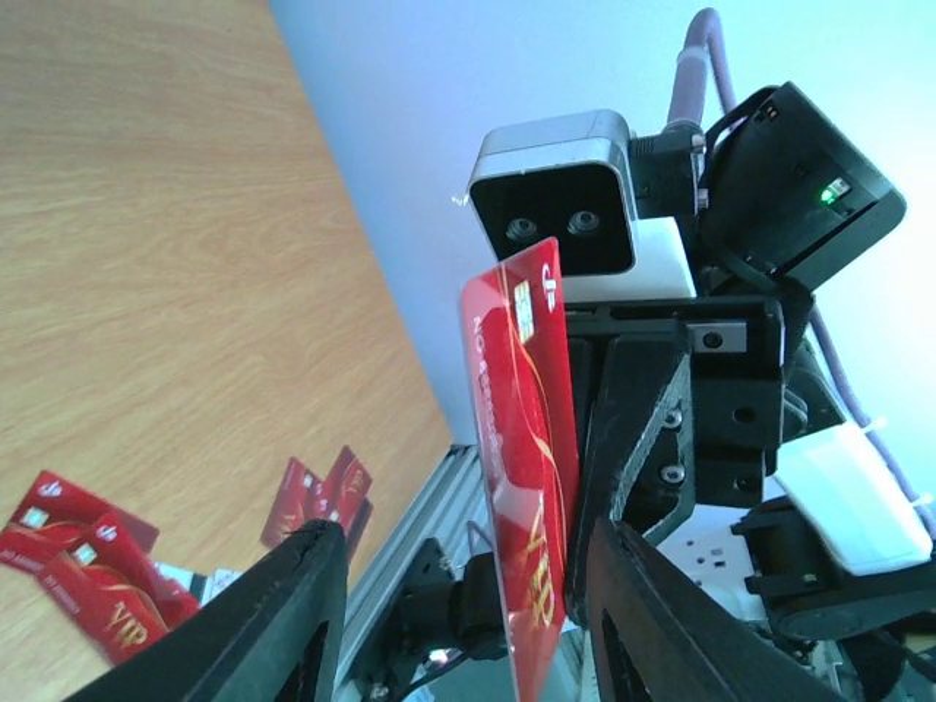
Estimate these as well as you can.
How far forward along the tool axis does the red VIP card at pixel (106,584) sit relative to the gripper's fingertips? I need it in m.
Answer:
0.172
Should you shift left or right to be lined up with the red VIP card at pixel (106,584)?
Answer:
left
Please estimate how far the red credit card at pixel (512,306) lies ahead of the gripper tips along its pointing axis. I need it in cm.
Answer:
2.3
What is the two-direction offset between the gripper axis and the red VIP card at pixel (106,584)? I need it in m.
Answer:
left 0.220 / down 0.208
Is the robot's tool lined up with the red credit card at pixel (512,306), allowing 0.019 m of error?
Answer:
no
